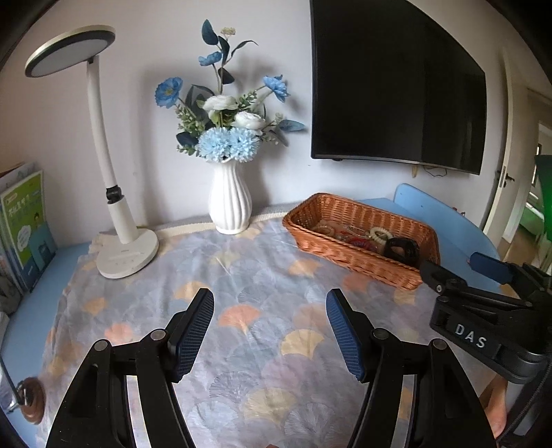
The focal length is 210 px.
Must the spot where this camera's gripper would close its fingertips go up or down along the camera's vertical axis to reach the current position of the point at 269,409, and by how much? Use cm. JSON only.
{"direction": "down", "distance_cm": 15.0}

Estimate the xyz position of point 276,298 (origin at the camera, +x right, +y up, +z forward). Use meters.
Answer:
(0.007, -0.095, 0.309)

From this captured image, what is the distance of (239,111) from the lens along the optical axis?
0.35 metres

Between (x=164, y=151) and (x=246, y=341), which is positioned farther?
(x=164, y=151)

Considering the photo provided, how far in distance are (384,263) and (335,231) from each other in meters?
0.16

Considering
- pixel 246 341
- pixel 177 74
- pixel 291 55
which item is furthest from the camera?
pixel 291 55

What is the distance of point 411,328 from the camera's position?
0.24 meters

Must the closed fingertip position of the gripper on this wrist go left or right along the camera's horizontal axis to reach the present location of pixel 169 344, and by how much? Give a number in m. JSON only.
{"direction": "left", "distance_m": 0.039}

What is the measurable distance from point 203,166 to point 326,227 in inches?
12.09

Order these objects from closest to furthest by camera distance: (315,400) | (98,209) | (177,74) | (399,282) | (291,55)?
(315,400), (399,282), (177,74), (291,55), (98,209)

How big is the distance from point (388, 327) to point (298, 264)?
18.9 cm

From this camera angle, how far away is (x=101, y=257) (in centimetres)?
35.3

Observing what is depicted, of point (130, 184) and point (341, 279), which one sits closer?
point (341, 279)

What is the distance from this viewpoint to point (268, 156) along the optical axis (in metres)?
0.49

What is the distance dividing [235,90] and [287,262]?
38.0 centimetres

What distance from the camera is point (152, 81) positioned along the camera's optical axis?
313 mm

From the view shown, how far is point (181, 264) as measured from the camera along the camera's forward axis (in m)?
0.37

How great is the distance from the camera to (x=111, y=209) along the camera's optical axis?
345 millimetres

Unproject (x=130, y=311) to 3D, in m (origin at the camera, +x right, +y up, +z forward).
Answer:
(-0.224, -0.122, 0.269)

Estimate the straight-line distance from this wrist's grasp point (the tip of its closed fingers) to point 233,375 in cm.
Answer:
15.5

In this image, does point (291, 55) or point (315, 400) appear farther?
point (291, 55)

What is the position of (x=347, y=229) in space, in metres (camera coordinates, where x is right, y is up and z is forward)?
(0.162, 0.013, 0.434)

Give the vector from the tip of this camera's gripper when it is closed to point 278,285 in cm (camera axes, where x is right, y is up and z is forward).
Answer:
(1.1, -4.6, 20.2)

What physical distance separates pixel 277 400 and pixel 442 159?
2.533 ft

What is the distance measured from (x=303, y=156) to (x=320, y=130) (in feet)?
0.42

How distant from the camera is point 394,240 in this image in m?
0.36

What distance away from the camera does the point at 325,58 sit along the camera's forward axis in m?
0.30
